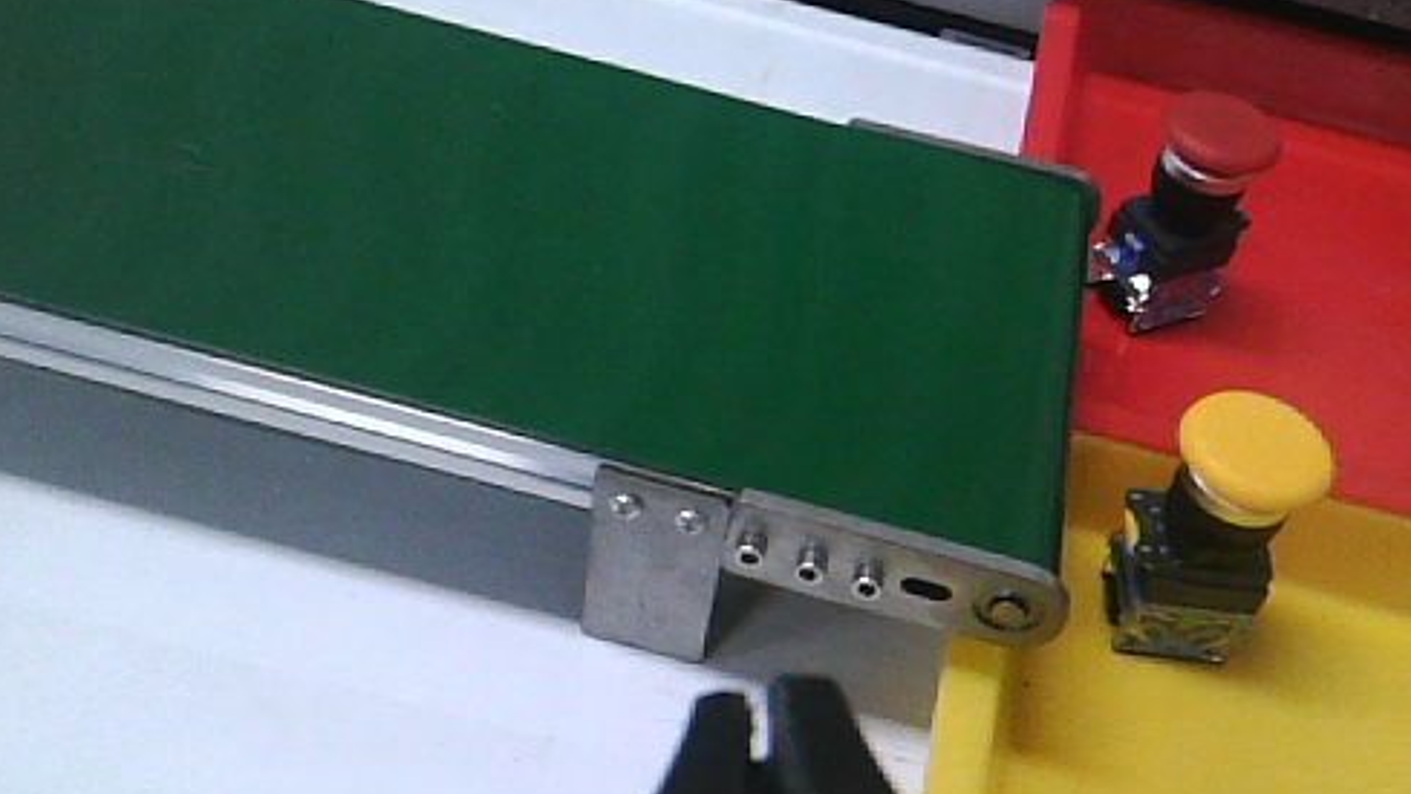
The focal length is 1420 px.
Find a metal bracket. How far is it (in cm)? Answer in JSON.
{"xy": [662, 526], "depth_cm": 34.0}
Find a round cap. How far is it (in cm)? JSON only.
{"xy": [1250, 448], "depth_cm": 34.9}
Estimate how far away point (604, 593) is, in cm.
36.3
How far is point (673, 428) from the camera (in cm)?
34.0
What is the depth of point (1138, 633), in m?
0.39
